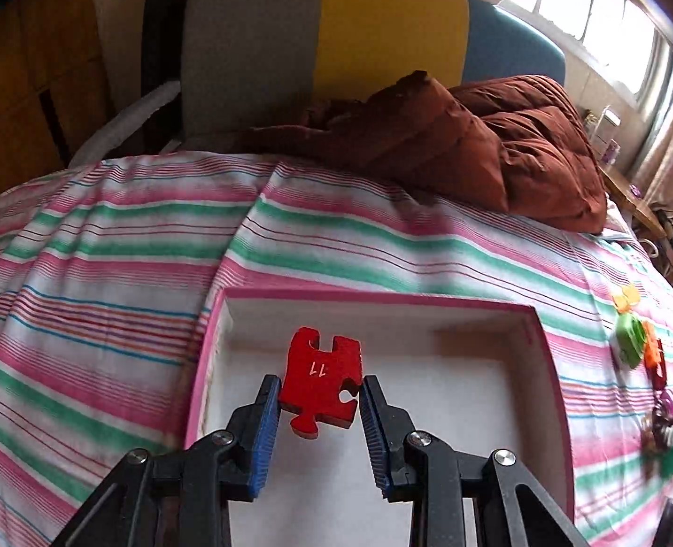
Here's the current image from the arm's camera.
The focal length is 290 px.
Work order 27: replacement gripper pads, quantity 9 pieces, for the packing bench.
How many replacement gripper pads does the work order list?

9 pieces

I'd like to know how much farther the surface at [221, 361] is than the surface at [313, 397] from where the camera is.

2.9 centimeters behind.

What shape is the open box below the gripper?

Rectangular

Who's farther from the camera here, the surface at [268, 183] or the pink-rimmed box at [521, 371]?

It's the surface at [268, 183].

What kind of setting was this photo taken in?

It looks like a bedroom, with a bed in view.

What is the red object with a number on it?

It is a jigsaw puzzle piece.

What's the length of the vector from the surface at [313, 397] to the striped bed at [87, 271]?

approx 21.2 centimeters

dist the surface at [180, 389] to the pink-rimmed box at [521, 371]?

That's roughly 20.4 centimeters.

